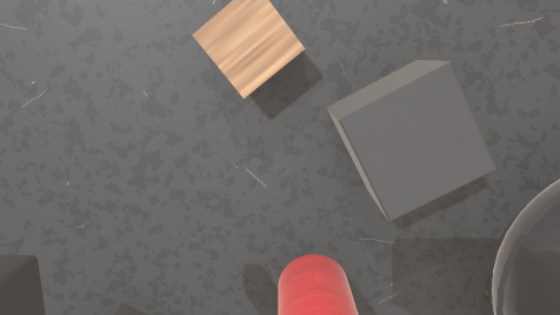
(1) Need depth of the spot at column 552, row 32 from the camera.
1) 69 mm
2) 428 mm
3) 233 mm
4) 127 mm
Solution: 3
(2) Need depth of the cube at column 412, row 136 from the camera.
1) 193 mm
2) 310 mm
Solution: 1
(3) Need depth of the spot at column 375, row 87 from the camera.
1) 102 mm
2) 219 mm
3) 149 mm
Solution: 2
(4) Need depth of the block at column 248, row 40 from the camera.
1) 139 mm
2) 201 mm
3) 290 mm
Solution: 2
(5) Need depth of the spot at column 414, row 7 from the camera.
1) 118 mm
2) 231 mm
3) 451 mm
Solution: 2
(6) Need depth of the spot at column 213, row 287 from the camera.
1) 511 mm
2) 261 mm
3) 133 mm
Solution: 2
